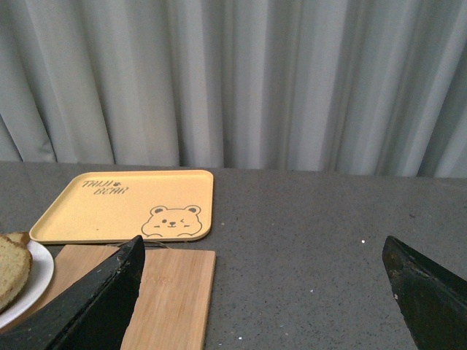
What's the depth to the bread seen at (15, 255) (centimeters)? No need to be exact. -> about 39 cm
What side-to-side motion aligns the claw with the bread seen at (15, 255) (centimeters)? No need to be exact. -> left 31 cm
Compute the distance along the gripper's forward axis from the finger tips to the white plate seen at (41, 273). Use centimeters. No need to be exact. -> about 22 cm
fingertips to the cutting board seen at (169, 319) under 22 cm? -> no
